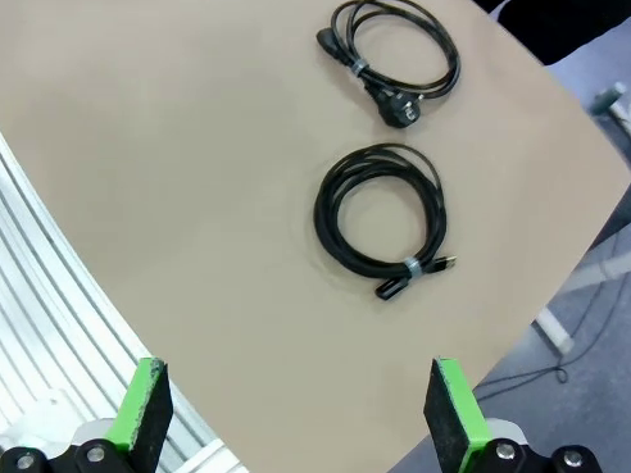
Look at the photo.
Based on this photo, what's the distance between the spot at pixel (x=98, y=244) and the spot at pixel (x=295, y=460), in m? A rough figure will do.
0.29 m
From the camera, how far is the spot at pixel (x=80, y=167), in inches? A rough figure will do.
18 in
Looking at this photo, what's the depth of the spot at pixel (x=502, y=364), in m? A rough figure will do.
1.34 m
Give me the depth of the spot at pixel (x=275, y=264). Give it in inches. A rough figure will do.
18 in
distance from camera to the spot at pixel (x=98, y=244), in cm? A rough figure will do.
44 cm
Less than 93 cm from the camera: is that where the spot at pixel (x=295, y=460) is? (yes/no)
Yes
